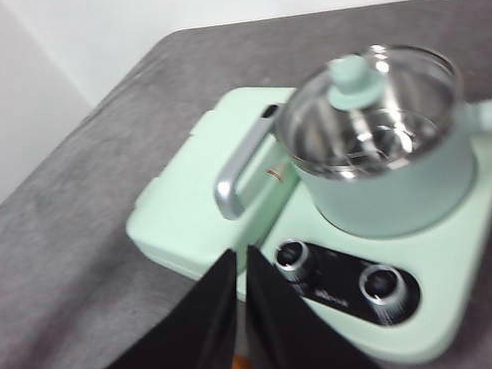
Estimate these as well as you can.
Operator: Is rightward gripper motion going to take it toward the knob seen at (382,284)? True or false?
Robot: True
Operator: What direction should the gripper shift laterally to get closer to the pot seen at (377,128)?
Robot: right
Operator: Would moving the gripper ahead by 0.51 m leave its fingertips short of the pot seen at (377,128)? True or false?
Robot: False
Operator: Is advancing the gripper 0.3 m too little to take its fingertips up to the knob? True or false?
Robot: False
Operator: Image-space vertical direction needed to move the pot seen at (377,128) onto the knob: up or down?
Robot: down
